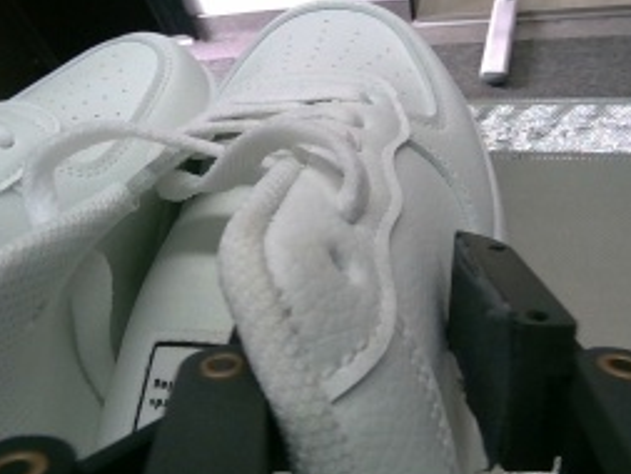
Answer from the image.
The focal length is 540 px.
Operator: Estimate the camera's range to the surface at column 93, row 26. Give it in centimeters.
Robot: 143.9 centimeters
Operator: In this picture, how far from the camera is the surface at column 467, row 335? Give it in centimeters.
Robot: 8.3 centimeters
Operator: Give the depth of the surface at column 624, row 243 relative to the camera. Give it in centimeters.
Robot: 16.9 centimeters
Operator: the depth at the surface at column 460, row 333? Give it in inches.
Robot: 3.4 inches
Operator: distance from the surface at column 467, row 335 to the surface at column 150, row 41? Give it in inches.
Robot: 7.3 inches
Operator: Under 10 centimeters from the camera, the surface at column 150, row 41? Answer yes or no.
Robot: no
